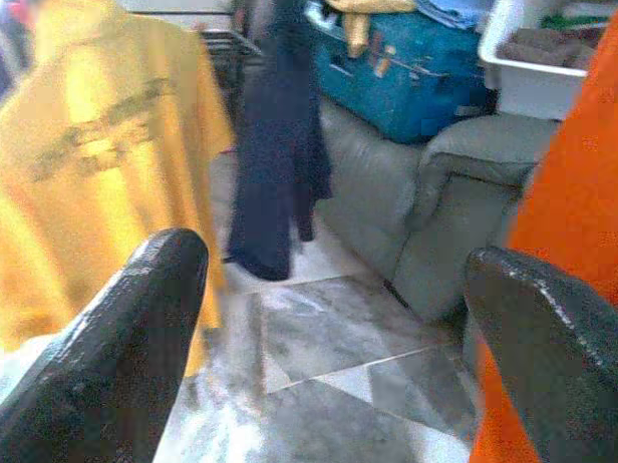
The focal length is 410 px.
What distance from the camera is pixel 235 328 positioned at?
1.02 m

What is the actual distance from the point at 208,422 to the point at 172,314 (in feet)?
2.83

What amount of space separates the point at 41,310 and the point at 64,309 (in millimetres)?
23

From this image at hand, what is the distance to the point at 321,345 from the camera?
100.7 cm

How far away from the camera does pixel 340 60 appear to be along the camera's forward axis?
1.03m

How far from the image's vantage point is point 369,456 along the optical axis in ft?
2.65

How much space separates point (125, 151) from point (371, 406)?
2.343 ft

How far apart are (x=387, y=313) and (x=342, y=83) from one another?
619mm

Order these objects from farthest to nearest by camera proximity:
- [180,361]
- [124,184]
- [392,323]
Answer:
[392,323]
[124,184]
[180,361]

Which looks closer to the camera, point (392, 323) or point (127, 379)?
point (127, 379)

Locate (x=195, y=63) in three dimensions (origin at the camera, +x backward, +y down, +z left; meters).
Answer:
(-0.626, -0.259, 0.175)

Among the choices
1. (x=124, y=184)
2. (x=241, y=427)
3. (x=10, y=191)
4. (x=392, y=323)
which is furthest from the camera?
(x=392, y=323)

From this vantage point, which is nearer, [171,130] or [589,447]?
[589,447]

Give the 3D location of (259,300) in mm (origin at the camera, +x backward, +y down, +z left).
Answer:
(-1107, 186, 135)

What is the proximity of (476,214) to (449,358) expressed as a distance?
394 mm

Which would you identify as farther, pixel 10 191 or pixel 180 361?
pixel 10 191

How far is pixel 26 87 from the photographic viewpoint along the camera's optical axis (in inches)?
15.73

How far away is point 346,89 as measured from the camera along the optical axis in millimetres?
1038

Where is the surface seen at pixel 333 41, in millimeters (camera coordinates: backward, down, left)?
(-1033, -485, -63)

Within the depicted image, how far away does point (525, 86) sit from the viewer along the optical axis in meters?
0.85

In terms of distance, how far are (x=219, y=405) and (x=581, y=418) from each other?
35.45 inches

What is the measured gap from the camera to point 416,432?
0.85 m

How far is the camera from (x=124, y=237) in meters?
0.55
